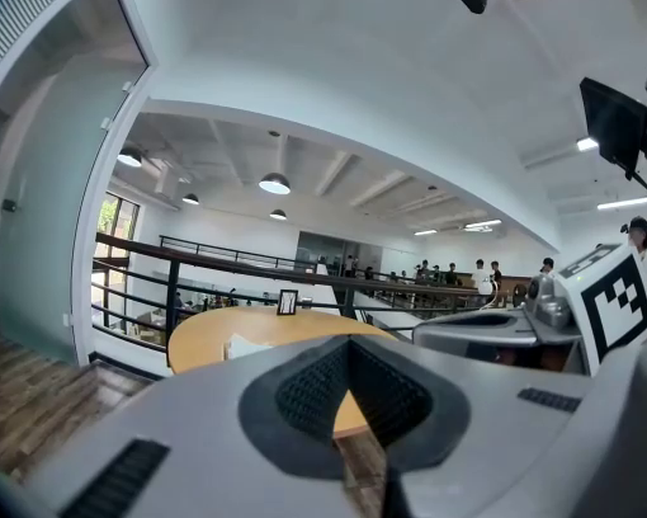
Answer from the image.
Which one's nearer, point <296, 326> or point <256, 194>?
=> point <296, 326>
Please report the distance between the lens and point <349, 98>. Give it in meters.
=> 1.32
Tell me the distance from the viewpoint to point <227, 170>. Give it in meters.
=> 4.92
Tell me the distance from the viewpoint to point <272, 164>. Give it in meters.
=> 4.54
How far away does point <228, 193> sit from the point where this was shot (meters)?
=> 5.46
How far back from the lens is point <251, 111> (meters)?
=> 1.13
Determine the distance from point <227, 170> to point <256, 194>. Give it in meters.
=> 1.13
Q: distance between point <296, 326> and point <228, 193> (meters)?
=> 5.83
